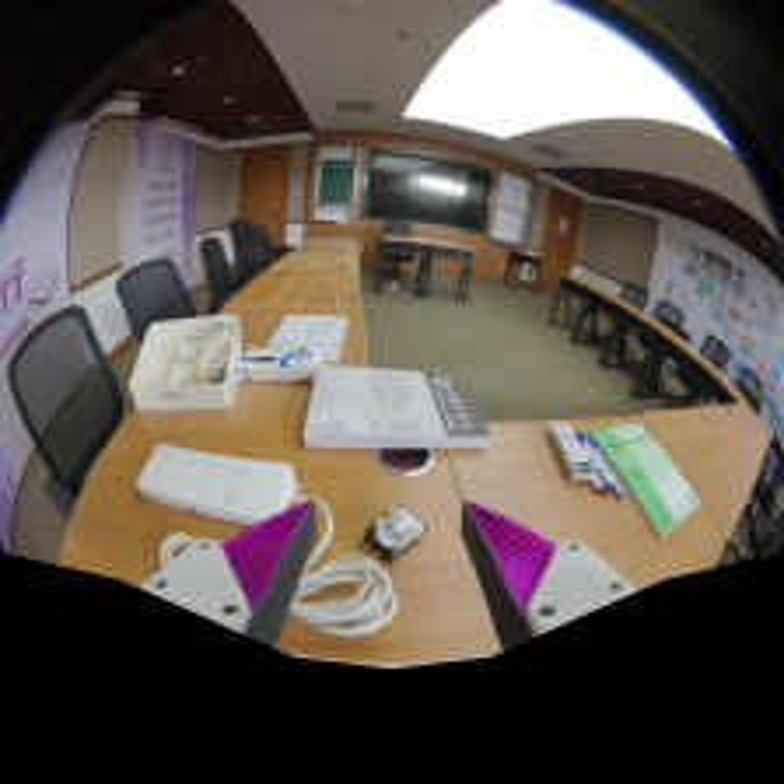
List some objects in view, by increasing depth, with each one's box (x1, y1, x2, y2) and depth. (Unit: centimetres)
1. white power strip: [136, 444, 298, 525], 31.6 cm
2. white storage box: [130, 315, 242, 410], 41.4 cm
3. white power strip: [550, 420, 592, 480], 46.6 cm
4. thick white book: [304, 368, 490, 448], 48.3 cm
5. thick white book: [266, 315, 346, 360], 74.9 cm
6. black office chair: [116, 259, 196, 343], 98.1 cm
7. black office chair: [200, 238, 234, 315], 151.7 cm
8. black office chair: [228, 217, 273, 287], 210.9 cm
9. black office chair: [256, 224, 294, 262], 260.1 cm
10. black office chair: [598, 280, 648, 368], 329.9 cm
11. large black television: [364, 150, 494, 234], 453.0 cm

